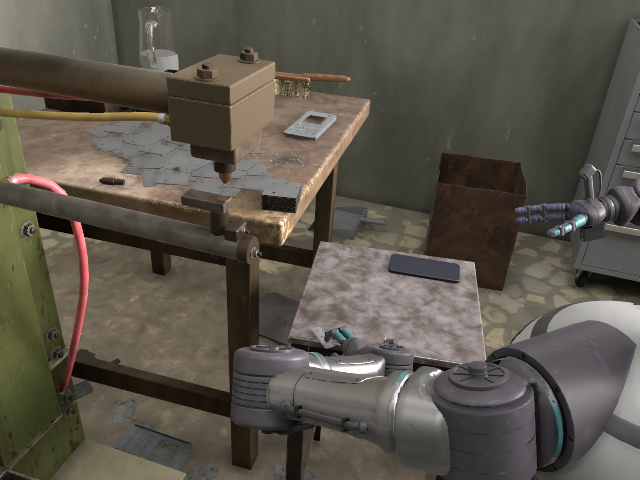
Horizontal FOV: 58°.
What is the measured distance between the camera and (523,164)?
253.9cm

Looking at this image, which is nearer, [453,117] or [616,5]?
[616,5]

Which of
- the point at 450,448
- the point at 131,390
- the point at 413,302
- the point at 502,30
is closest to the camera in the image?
the point at 450,448

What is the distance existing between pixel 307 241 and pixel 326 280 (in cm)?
136.9

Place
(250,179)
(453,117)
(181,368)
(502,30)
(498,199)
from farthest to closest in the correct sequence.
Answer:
(453,117) → (502,30) → (498,199) → (181,368) → (250,179)

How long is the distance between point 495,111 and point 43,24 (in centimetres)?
196.8

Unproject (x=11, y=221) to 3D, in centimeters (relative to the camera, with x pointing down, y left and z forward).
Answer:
(-3.3, 54.8, 101.9)

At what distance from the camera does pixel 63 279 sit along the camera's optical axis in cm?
215.8

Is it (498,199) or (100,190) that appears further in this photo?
(498,199)

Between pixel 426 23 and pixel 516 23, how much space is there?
35.8cm

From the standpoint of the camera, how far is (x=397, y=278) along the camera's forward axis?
1.159m

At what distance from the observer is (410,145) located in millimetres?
2665

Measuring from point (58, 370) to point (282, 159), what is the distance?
0.693 metres

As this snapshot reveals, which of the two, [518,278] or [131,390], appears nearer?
[131,390]

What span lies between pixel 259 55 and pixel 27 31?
3.217 ft

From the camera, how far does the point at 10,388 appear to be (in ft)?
3.625

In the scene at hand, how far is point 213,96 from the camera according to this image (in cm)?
59.4

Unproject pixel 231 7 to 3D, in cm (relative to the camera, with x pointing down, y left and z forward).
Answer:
(-106.7, 40.6, 263.2)

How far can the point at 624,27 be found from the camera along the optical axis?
85.66 inches

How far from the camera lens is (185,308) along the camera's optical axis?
204.9 cm

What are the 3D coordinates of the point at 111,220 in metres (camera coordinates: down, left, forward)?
(-0.026, 0.280, 0.769)

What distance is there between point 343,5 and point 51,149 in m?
1.588

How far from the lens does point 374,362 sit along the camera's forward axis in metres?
0.749
